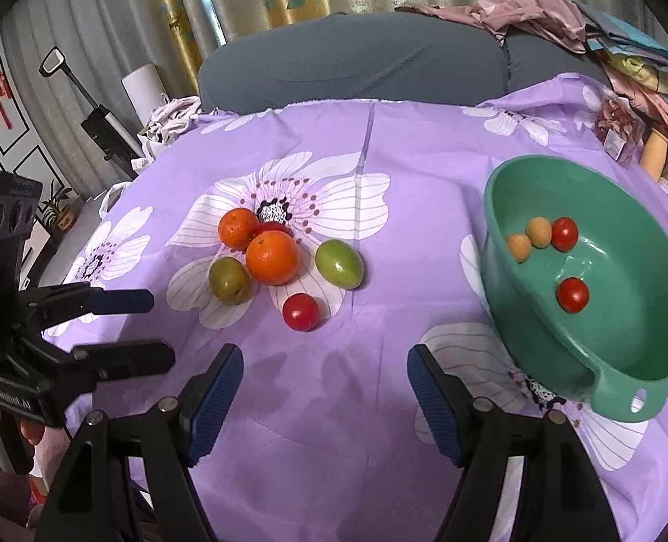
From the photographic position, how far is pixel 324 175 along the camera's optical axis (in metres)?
0.274

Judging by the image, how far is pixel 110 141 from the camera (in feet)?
2.993

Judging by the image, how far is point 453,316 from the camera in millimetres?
157

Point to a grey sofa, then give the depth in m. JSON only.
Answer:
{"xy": [327, 57], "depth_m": 0.471}

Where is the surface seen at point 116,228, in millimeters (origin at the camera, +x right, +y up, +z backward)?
(-360, 73, -354)

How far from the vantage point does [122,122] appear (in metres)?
1.033

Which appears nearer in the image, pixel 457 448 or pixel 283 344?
pixel 457 448

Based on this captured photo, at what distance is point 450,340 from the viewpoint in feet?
0.479

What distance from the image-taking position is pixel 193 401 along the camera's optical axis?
0.233 feet

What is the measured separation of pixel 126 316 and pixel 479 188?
379 mm

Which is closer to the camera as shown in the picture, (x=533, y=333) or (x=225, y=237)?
(x=533, y=333)

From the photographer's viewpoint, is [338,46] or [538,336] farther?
[338,46]

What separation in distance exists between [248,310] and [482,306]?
0.177 m

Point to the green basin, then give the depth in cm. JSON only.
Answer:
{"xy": [508, 324], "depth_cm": 13.4}

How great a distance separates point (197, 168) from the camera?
1.321 feet

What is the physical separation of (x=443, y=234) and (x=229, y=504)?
0.232 meters

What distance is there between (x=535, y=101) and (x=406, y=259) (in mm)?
488

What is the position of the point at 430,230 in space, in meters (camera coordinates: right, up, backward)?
(0.077, 0.033, -0.212)

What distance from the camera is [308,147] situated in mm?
360
